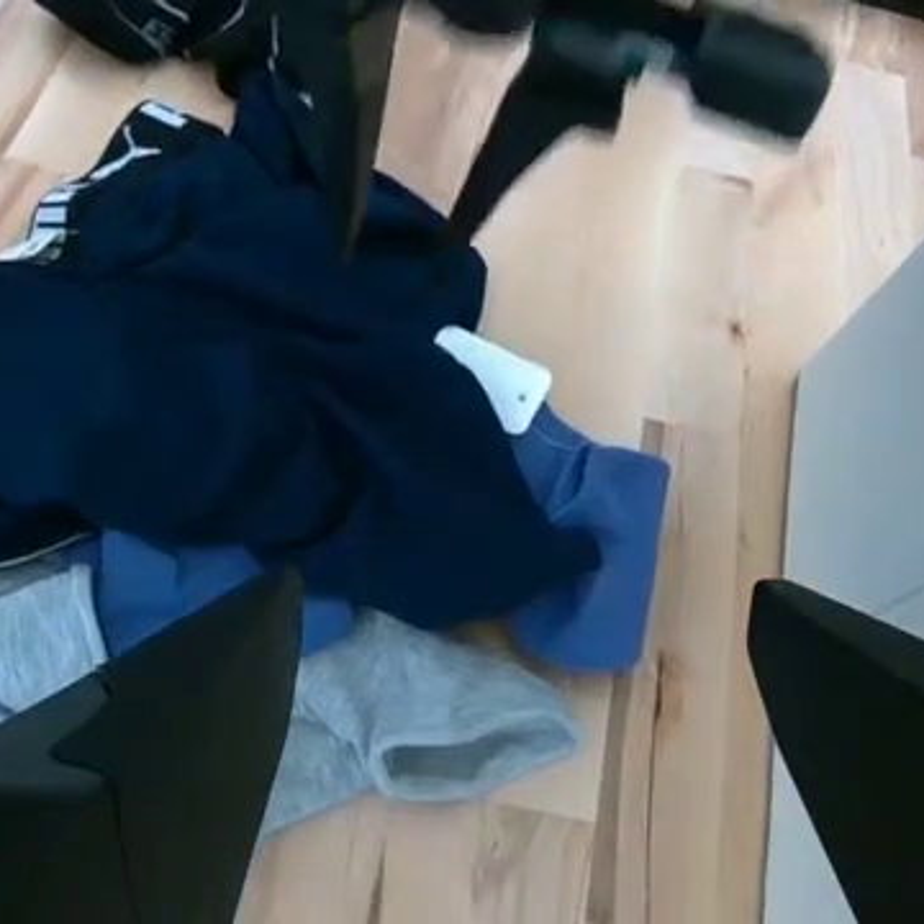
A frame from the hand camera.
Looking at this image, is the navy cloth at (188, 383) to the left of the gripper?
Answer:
yes
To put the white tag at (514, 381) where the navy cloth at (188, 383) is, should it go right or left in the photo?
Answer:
left
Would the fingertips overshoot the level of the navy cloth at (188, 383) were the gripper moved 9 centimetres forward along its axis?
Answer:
no
